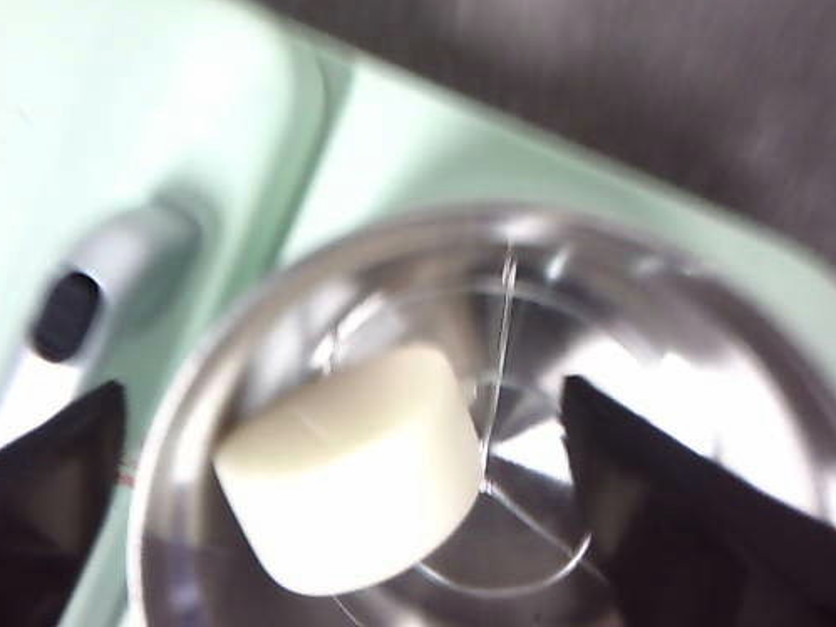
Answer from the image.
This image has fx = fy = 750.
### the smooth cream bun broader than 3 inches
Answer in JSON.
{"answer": false}

